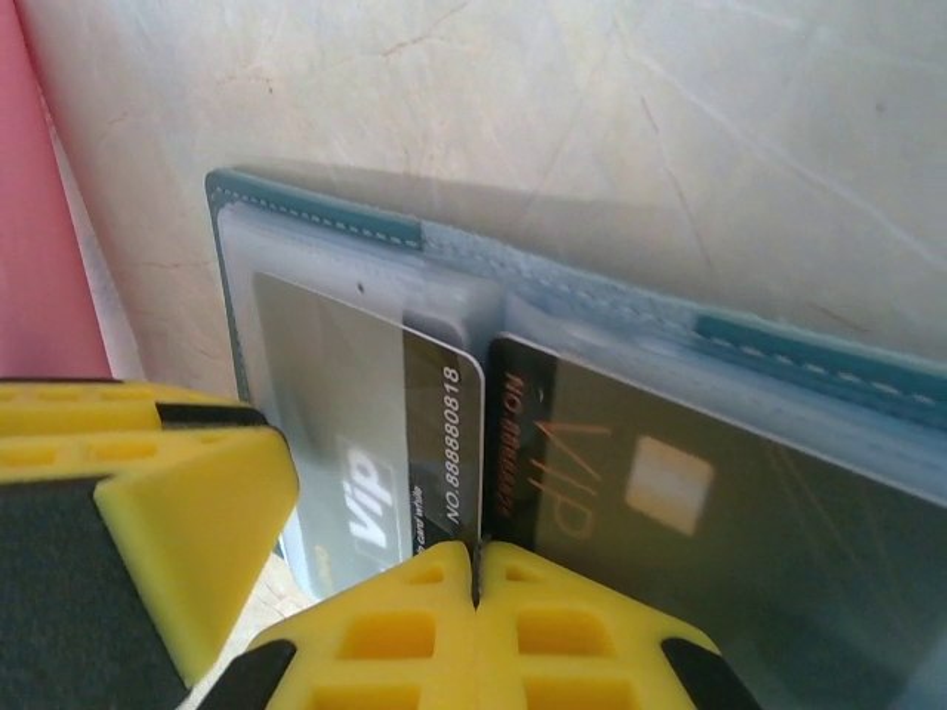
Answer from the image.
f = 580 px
If a plan requires the pink strip to be right of the gripper in the camera view, is that requirement met?
Answer:
No
For the pink strip to switch to the other side of the gripper, must it move right or left in the camera's view?
Answer:
Right
If the arm slides the grey card near 355,429 to the right in the image, does that move it toward or away from the black card near 668,503?
Answer:
Toward
Suppose the image were accidentally flipped horizontally. Would the black card near 668,503 then show up to the right or left of the grey card near 355,429?
Answer:
Left
If a loop walks image rows from top to bottom, which of the grey card near 355,429 or the pink strip does it hit last?
Answer:
The grey card
If the photo were flipped upside down, which of the pink strip or the grey card near 355,429 would end up nearer the bottom edge?
Answer:
The pink strip
